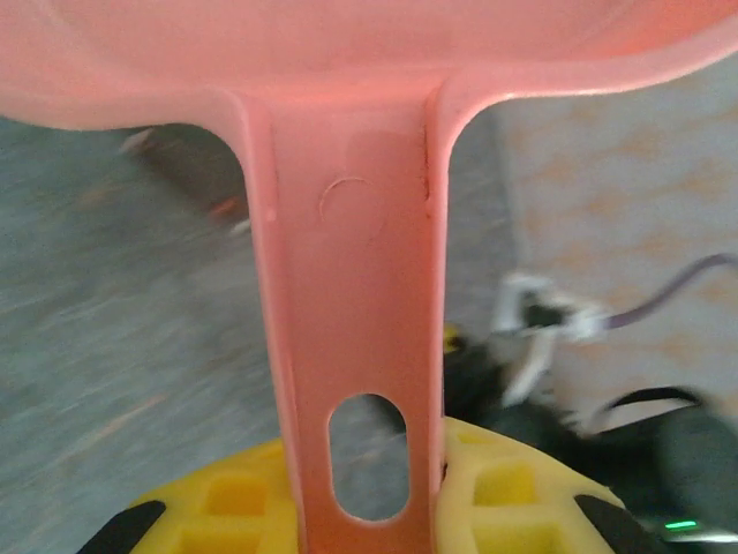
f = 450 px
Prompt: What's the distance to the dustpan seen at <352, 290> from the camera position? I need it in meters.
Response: Close to 0.069 meters.

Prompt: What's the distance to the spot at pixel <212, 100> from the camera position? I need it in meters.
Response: Close to 0.055 meters.

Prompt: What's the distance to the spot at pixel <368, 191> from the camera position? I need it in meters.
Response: Close to 0.064 meters.

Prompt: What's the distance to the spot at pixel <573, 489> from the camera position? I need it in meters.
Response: Close to 0.064 meters.

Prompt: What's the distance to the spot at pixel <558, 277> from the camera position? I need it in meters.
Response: Close to 0.733 meters.

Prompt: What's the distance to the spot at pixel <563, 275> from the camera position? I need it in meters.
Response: Close to 0.727 meters.

